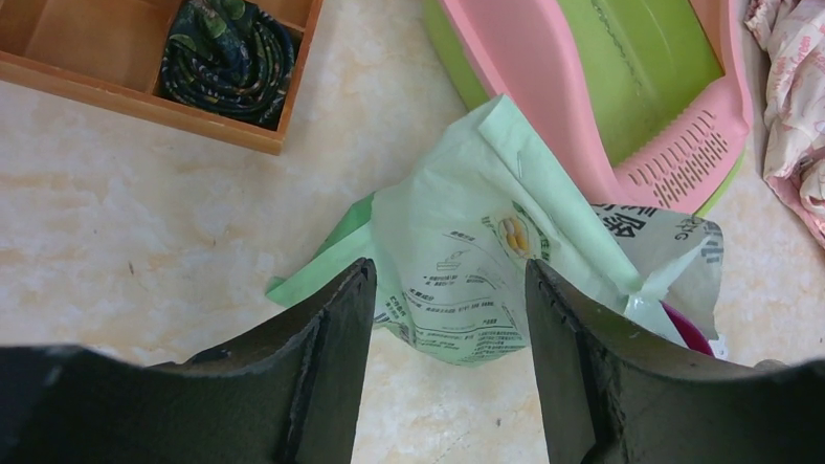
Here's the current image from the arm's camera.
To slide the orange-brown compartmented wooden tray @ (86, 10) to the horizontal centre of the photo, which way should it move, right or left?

right

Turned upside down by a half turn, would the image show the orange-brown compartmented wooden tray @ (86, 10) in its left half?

no

